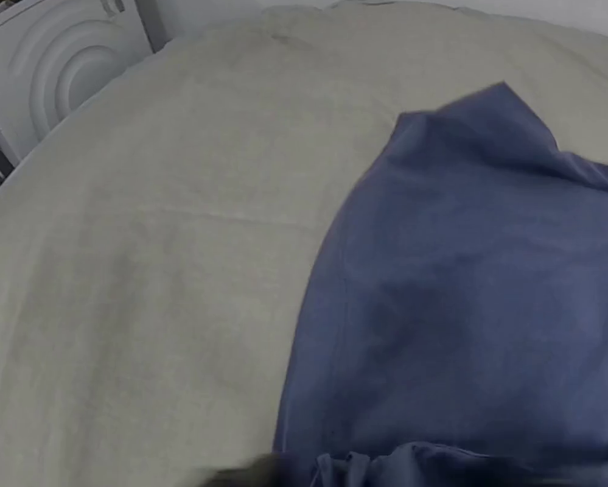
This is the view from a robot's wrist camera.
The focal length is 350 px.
does the point at [410, 392] sit closer to the lens than the point at [440, 16] does
Return JSON. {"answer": true}
Please tell me the depth of the point at [142, 98] as seen from the camera. In cm, please. Return JSON. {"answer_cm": 46.3}
How far is the point at [302, 202] from me, looking through this camera in cm? Return JSON. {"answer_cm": 20.8}
For this image, determine the depth of the point at [302, 296]. In cm, please. Return JSON. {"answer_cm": 16.3}
